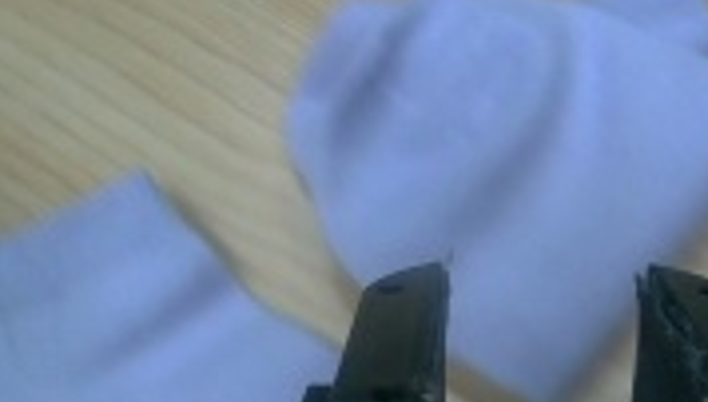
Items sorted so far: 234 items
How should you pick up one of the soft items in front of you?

Pinch a fold and lift gently

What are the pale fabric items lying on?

The pale fabric items are lying on a light wooden surface.

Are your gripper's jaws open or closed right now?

Open

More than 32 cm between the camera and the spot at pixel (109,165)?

no

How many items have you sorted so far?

234 items

